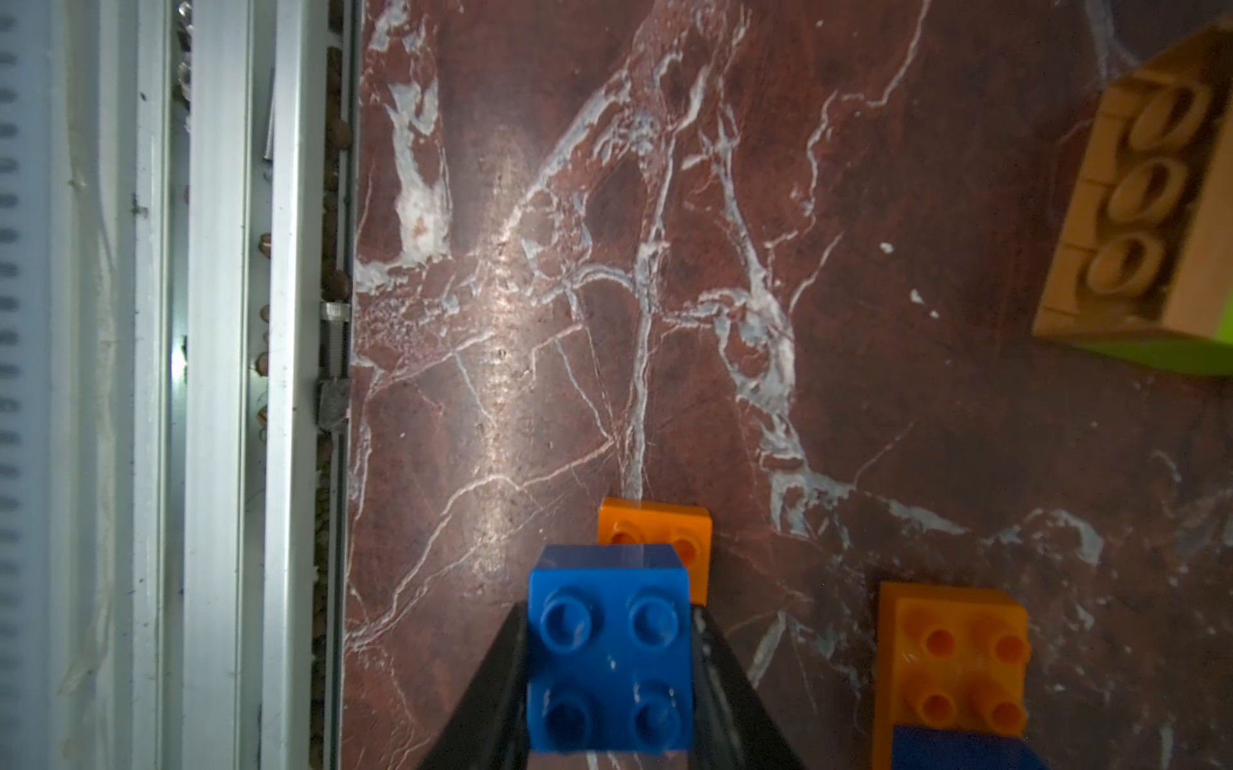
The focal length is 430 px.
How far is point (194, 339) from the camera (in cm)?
14.5
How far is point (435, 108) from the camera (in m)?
0.135
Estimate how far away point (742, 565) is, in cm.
12.9
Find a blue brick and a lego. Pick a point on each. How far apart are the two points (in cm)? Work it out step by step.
Blue brick: pixel (610, 688), depth ≈ 8.1 cm
Lego: pixel (952, 634), depth ≈ 10.9 cm
Offset across the image ≈ 8.7 cm
Depth offset = 10.9 - 8.1 = 2.8 cm
Distance = √(offset across the image² + depth offset²) = √(8.7² + 2.8²) = 9.1 cm
